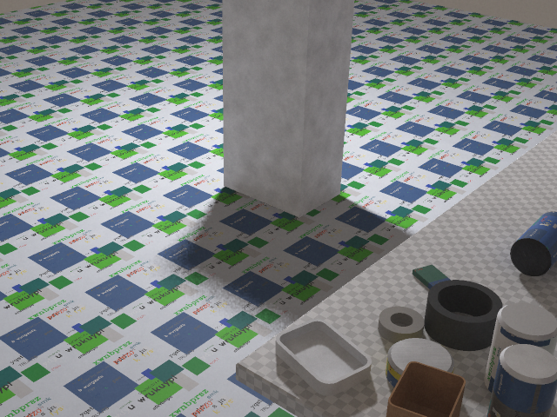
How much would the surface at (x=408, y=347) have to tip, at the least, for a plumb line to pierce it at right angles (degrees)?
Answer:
~0 degrees
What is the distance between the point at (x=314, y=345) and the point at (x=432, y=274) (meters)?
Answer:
~0.259 meters
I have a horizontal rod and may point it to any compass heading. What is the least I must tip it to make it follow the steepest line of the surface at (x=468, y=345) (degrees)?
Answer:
~90 degrees
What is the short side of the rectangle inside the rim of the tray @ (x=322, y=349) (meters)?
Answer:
~0.075 meters
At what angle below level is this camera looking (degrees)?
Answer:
~29 degrees
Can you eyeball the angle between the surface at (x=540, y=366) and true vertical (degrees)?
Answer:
~90 degrees
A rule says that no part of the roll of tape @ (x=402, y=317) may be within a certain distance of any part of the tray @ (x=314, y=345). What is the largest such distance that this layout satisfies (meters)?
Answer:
~0.060 meters
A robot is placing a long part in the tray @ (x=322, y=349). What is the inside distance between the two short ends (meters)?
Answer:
~0.110 meters
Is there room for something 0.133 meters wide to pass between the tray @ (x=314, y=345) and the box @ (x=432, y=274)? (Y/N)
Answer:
Y
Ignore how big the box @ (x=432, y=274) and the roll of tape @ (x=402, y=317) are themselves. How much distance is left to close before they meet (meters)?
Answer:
~0.082 meters
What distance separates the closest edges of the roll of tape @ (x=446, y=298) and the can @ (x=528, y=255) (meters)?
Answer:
~0.140 meters
